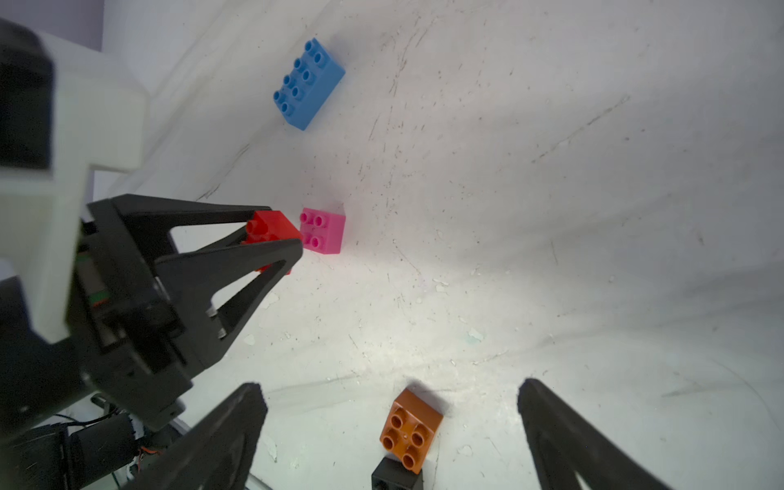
Query: To reach the pink brick at pixel <322, 225> in this image, which way should the orange brick at pixel <412, 424> go vertically?
Result: up
Query: In the displayed image, does the orange brick at pixel <412, 424> lie down or up relative to the blue brick at pixel <314, 77>?
Result: down
Query: Considering only width, is the orange brick at pixel <412, 424> too wide to pass between fingers opened to 2cm? Yes or no?
Result: yes
